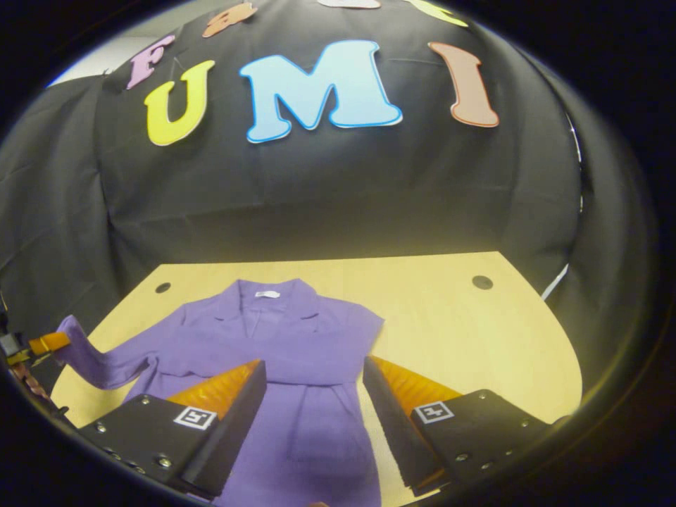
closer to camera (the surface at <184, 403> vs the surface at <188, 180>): surface at <184, 403>
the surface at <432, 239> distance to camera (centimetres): 54.6
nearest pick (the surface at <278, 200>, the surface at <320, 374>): surface at <320, 374>
